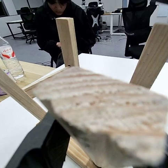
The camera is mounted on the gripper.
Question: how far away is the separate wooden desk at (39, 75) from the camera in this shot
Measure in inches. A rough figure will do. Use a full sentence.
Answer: Seen from the camera, the separate wooden desk at (39, 75) lies at a depth of 23 in.

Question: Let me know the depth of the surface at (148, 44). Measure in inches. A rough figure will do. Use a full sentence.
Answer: From where the picture was taken, the surface at (148, 44) is about 3 in away.

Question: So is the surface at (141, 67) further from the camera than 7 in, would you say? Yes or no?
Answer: no

